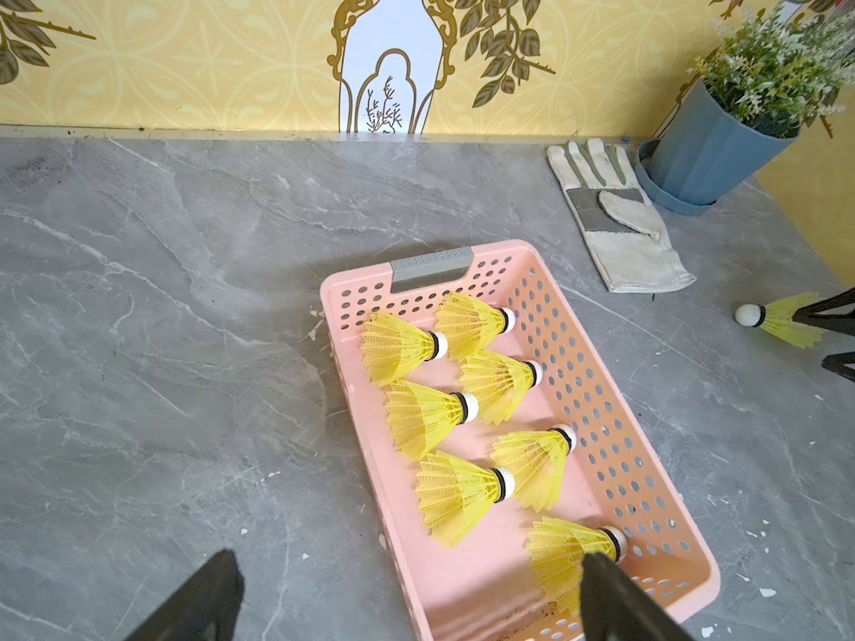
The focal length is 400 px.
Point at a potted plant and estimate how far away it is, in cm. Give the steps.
Position in the image: (780, 66)
Opposite edges: (713, 52), (783, 148)
Span in the image = sqrt((783 - 713)^2 + (148 - 52)^2) = 119 px
Actual span: about 14.3 cm
Depth = focal length * actual span / span in the image = 400 * 14.3 / 119 = 48.1 cm
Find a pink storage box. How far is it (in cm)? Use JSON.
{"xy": [493, 636], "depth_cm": 30.6}
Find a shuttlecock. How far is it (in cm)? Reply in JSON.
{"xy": [461, 489], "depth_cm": 30.3}
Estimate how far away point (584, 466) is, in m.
0.37
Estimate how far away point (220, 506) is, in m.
0.31
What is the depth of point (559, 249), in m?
0.51
